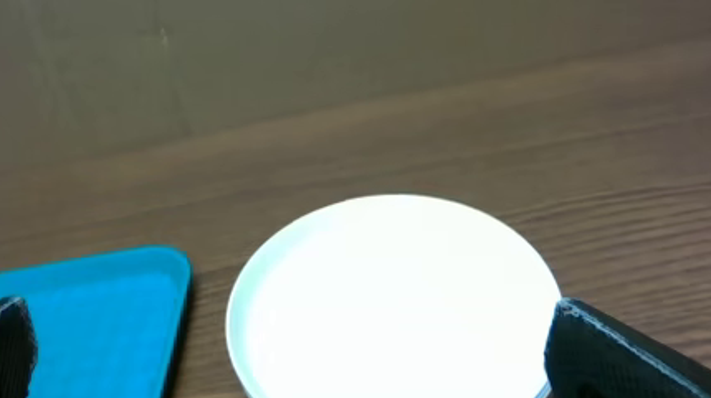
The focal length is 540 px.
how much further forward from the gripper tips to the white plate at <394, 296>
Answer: approximately 19.2 centimeters
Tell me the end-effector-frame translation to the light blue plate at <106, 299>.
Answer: left 13.9 centimeters, then down 21.4 centimeters, then forward 24.2 centimeters
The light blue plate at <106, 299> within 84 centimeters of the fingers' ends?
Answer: yes
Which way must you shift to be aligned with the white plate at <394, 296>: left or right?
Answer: right
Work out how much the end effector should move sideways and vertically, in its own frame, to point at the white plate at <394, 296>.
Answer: right 6.6 centimeters, then down 16.4 centimeters
